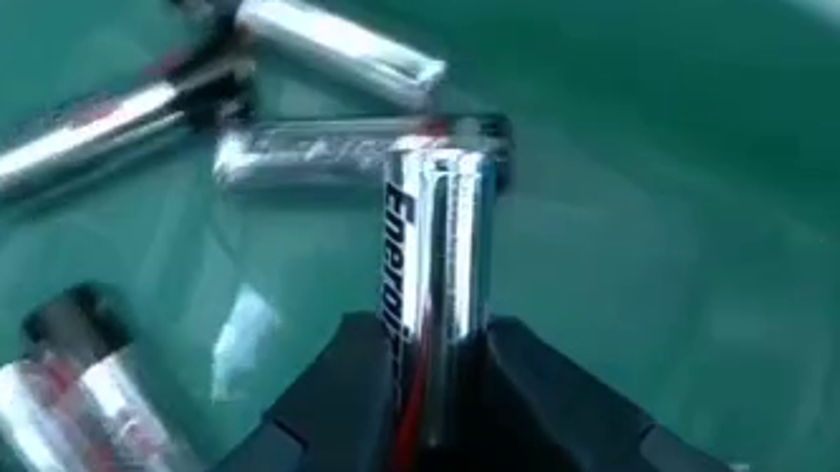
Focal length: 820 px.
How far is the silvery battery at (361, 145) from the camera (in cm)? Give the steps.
True size ~ 1.2 cm
Edge pixels: (361, 118), (362, 189)
Size in pixels = sqrt((362 - 361)**2 + (189 - 118)**2) = 71 px
Distance = focal length * true size / size in pixels = 820 * 1.2 / 71 = 13.9 cm
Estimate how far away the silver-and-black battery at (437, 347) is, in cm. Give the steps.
True size ~ 1.1 cm
Edge pixels: (389, 346), (483, 349)
Size in pixels = sqrt((483 - 389)**2 + (349 - 346)**2) = 94 px
Distance = focal length * true size / size in pixels = 820 * 1.1 / 94 = 9.6 cm
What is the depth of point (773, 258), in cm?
14.5
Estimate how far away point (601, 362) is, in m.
0.14
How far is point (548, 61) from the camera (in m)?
0.14
